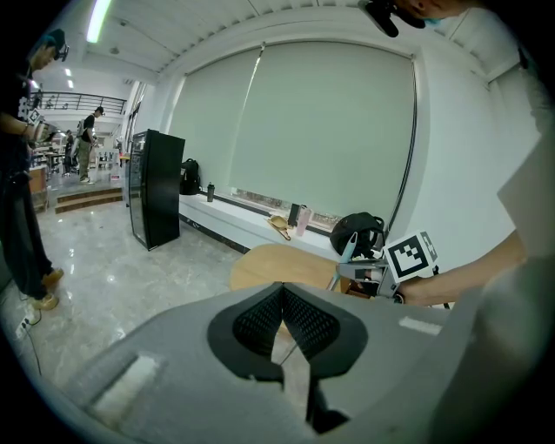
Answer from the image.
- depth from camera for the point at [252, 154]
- 49.1 inches
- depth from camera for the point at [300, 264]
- 24.9 inches
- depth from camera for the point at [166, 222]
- 42.2 inches
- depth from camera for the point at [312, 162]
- 42.1 inches
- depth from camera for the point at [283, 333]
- 12.4 inches
